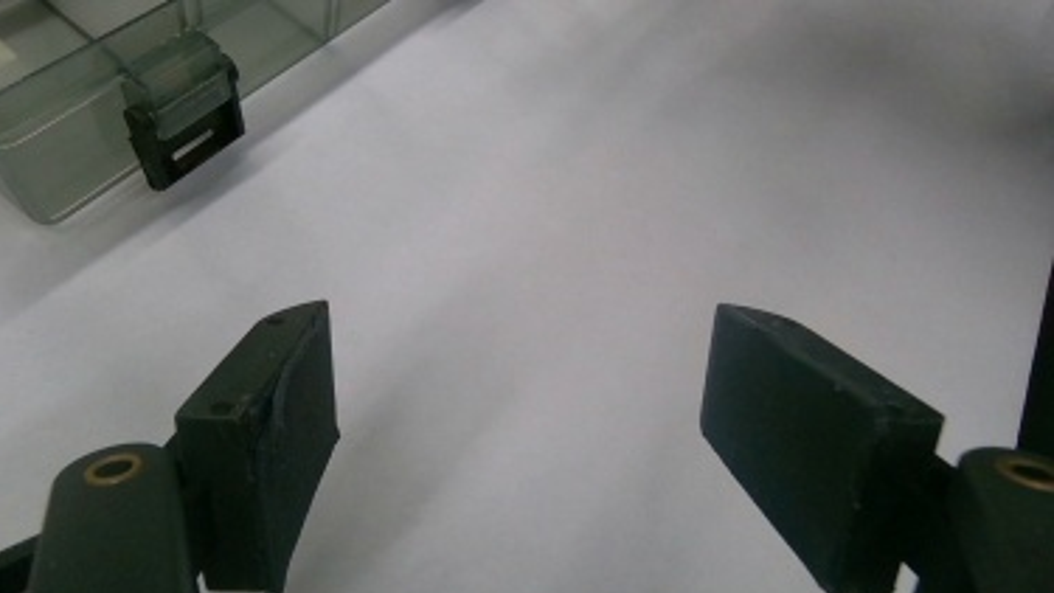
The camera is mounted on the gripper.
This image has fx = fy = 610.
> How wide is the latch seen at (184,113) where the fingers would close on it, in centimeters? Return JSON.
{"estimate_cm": 2.8}
